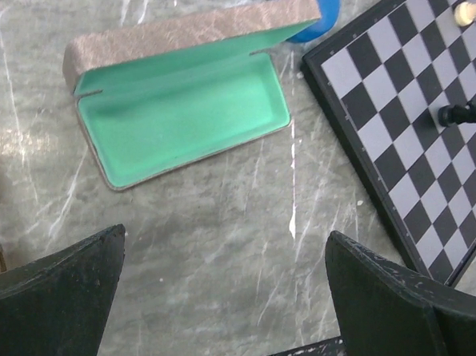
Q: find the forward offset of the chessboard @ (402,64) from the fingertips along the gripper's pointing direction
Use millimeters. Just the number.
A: 250
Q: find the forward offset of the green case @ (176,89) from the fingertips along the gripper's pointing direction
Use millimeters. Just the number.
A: 148
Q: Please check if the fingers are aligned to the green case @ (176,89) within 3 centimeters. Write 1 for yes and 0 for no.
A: 0
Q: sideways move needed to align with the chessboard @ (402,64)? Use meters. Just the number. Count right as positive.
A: +0.174
